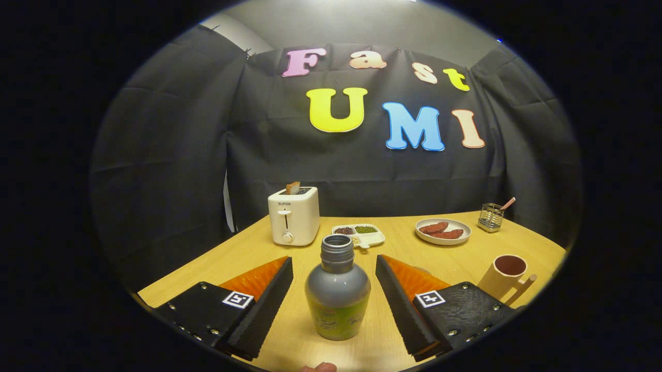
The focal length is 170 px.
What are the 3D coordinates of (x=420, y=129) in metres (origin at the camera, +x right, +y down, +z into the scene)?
(0.427, -0.369, 0.725)

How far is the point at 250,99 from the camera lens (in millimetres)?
722

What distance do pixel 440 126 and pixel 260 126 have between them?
3.104 feet

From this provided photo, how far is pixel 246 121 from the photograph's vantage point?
73.7 cm

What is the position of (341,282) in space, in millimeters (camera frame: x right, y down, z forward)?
(4, 80, 115)

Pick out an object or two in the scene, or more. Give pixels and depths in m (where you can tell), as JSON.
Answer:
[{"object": "cup", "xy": [504, 275]}, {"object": "divided dish", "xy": [358, 233], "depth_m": 0.514}, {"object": "toaster", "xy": [292, 216], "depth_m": 0.424}, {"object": "table", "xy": [414, 253], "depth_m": 0.377}, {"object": "plate", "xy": [443, 231], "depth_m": 0.461}, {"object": "wire holder", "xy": [490, 216]}]

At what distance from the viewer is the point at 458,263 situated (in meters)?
0.286

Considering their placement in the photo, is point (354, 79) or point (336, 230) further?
point (354, 79)

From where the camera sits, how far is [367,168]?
752 mm

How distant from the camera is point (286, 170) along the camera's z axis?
0.780 meters

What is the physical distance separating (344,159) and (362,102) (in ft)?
1.188

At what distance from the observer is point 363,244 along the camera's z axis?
1.448ft

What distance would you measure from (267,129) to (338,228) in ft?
2.102

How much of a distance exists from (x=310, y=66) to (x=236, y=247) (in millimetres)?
1099

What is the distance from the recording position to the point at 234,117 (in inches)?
28.79

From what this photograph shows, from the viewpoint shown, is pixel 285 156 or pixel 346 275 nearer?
pixel 346 275

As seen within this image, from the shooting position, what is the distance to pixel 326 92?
730 millimetres

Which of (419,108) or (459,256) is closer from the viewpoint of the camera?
(459,256)
